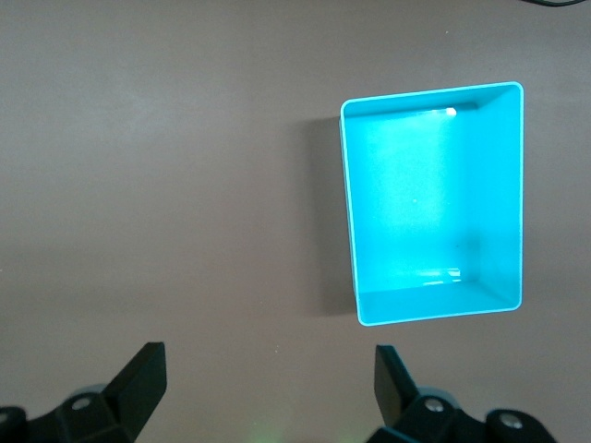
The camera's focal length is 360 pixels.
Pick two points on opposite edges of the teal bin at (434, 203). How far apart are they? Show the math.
True size ≈ 32.7 cm
Edges: (430, 90), (448, 316)
Apparent size = √((448 - 430)² + (316 - 90)²) = 227 px
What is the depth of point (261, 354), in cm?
64.8
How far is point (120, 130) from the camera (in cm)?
57.4
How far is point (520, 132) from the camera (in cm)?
48.1
